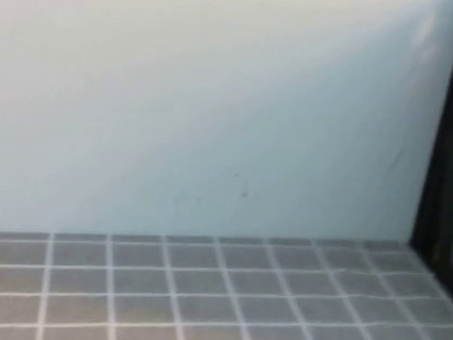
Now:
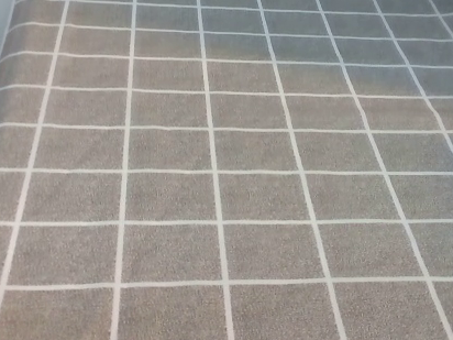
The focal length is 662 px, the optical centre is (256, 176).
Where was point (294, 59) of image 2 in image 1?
[197, 320]
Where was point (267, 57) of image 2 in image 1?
[173, 319]
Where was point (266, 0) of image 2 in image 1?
[174, 259]
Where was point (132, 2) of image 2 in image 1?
[46, 265]
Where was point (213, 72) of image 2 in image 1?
[120, 337]
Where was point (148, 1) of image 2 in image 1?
[62, 263]
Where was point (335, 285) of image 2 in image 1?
out of view
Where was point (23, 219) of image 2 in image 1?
out of view
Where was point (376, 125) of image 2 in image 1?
out of view
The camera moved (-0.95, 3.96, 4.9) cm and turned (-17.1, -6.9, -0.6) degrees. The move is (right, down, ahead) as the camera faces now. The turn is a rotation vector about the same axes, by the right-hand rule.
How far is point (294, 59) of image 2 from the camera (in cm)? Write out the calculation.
Same point in image 1: (197, 320)
Lens distortion: small
With the camera's turn undone = (197, 320) rotated by (17.1, 6.9, 0.6) degrees = (277, 120)
Disparity in y = 120 - 59 = 61 px
Pixels from centre = 120 - 176 = -56 px
Depth = (focal length · move down - pixels from centre · move ahead) / disparity = (662 · 3.96 - (-56) · 4.9) / 61 = (2621.52 - (-274.4)) / 61 = 2895.92 / 61 = 47.5 cm
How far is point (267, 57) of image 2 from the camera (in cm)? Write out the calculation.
Same point in image 1: (173, 319)
Lens distortion: small
With the camera's turn undone = (173, 319) rotated by (17.1, 6.9, 0.6) degrees = (254, 118)
Disparity in y = 118 - 57 = 61 px
Pixels from centre = 118 - 176 = -58 px
Depth = (focal length · move down - pixels from centre · move ahead) / disparity = (662 · 3.96 - (-58) · 4.9) / 61 = (2621.52 - (-284.2)) / 61 = 2905.72 / 61 = 47.6 cm
